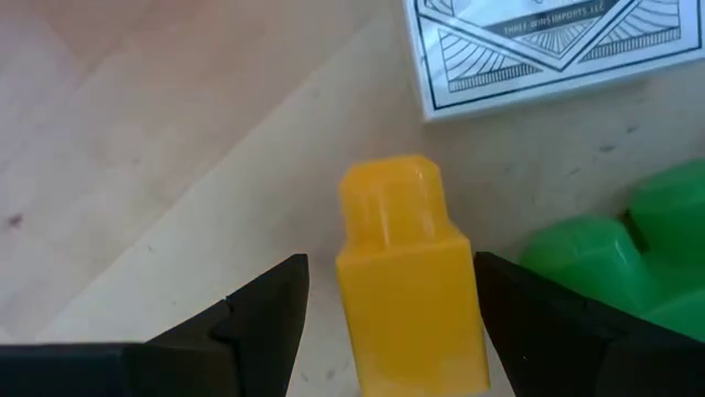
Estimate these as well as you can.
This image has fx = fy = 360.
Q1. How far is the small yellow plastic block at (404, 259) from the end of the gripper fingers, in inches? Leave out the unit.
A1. 1.2

